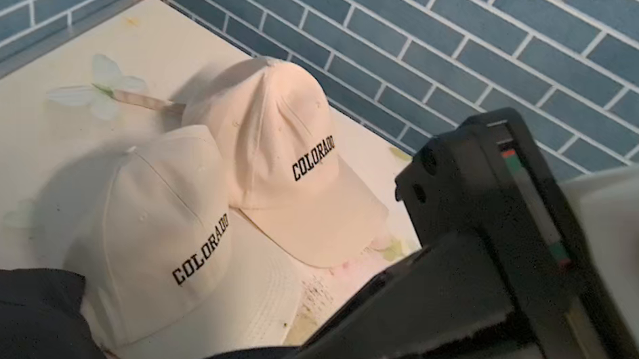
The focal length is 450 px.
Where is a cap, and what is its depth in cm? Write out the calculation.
Pixel: (295, 188)
Opposite edges: (231, 67), (341, 263)
Apparent size = √((341 - 231)² + (263 - 67)²) = 225 px
True size ≈ 24.5 cm
Distance = focal length · true size / apparent size = 450 · 24.5 / 225 = 49.0 cm
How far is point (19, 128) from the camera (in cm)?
49.2
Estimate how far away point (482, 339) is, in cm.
10.9
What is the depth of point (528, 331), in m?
0.105
